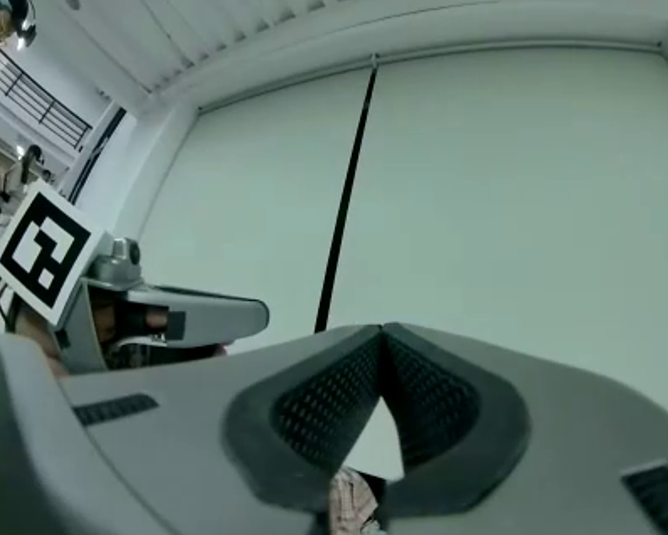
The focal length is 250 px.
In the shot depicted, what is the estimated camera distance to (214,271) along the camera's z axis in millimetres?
1315

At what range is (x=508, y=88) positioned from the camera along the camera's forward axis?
30.53 inches

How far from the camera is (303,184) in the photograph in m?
1.18

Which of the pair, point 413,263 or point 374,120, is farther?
point 374,120

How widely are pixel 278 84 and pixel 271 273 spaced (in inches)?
55.18

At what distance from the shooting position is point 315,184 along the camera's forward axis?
114.1 centimetres

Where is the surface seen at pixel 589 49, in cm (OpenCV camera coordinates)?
(129.1, -104.2, 56.2)

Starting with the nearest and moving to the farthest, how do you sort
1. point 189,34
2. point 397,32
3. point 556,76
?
point 556,76 → point 397,32 → point 189,34

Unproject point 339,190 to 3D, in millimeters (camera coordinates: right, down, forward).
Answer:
(16, -329, 1072)

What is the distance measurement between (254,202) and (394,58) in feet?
3.79

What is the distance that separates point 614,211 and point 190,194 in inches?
88.93

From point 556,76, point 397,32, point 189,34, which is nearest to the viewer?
point 556,76

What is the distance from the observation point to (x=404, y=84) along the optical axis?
1.05 m

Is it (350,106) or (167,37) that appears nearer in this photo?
(350,106)

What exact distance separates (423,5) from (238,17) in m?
1.34

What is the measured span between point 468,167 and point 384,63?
3.010 ft

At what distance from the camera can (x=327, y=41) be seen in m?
1.16

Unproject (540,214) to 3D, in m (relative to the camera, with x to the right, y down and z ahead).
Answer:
(0.687, -0.144, 0.665)

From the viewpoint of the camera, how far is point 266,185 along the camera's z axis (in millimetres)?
1295

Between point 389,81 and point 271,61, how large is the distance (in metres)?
0.92

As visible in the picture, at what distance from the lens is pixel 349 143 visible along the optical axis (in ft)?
3.65

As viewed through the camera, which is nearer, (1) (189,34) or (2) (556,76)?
(2) (556,76)

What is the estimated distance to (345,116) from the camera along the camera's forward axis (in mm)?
1173
